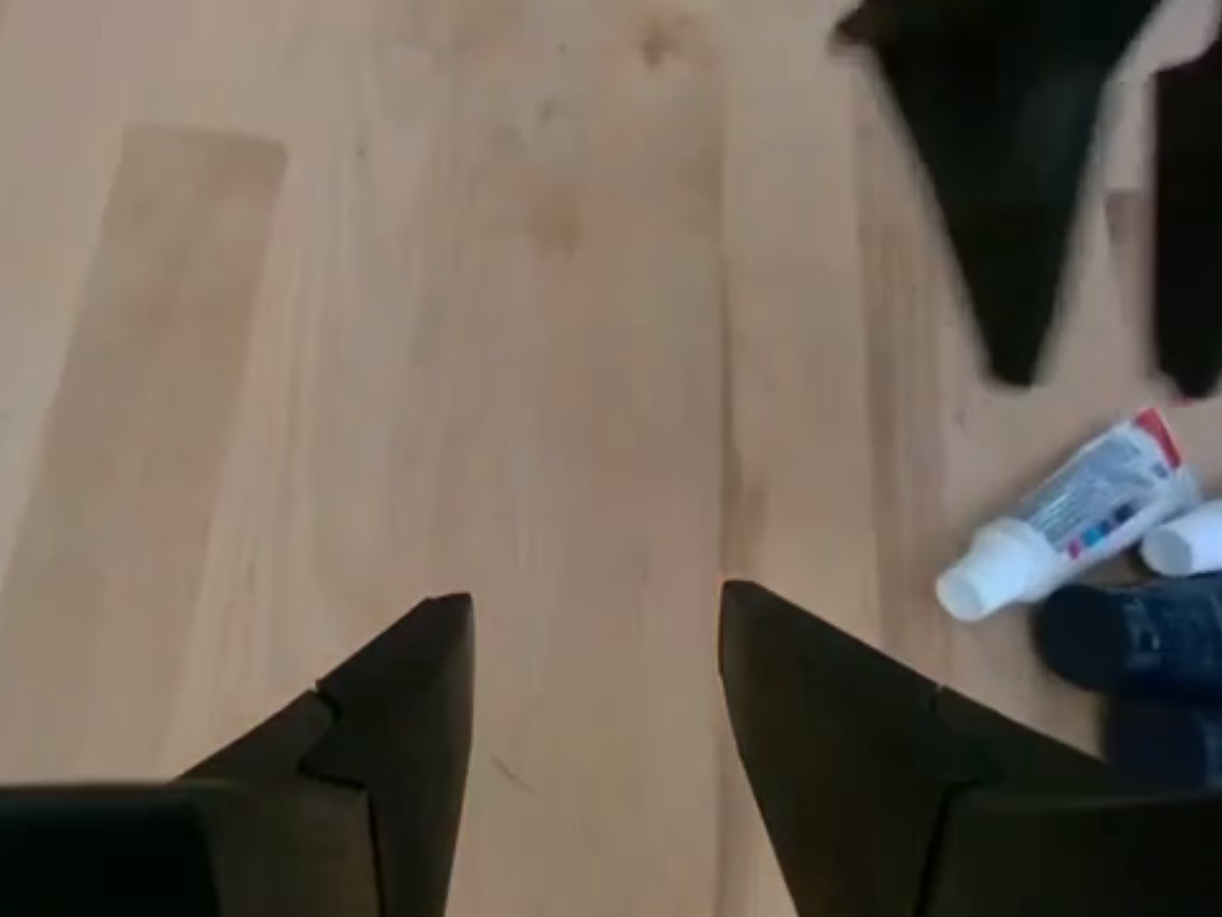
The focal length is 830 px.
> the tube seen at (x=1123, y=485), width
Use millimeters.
Looks like 25 millimeters.
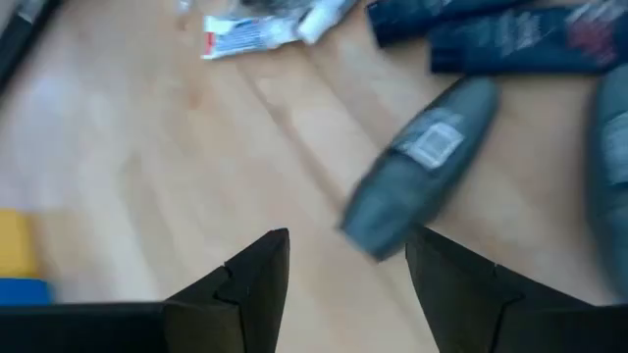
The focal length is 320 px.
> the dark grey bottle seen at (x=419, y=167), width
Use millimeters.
Looks like 38 millimeters.
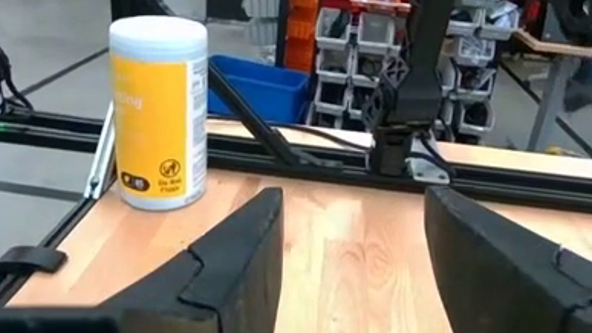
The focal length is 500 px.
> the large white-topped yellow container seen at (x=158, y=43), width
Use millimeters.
Looks like 99 millimeters.
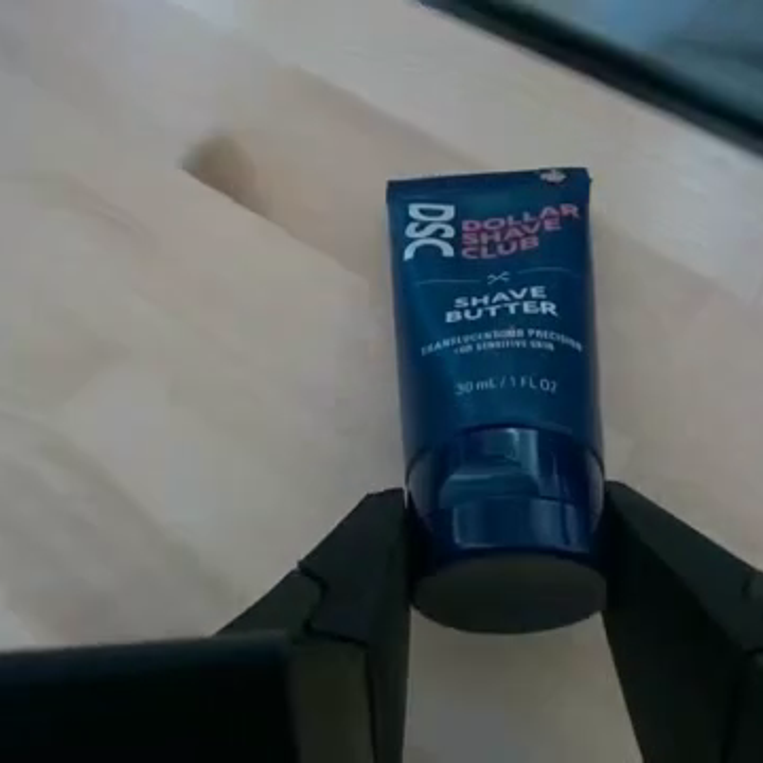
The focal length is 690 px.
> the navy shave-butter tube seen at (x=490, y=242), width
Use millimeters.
Looks like 30 millimeters.
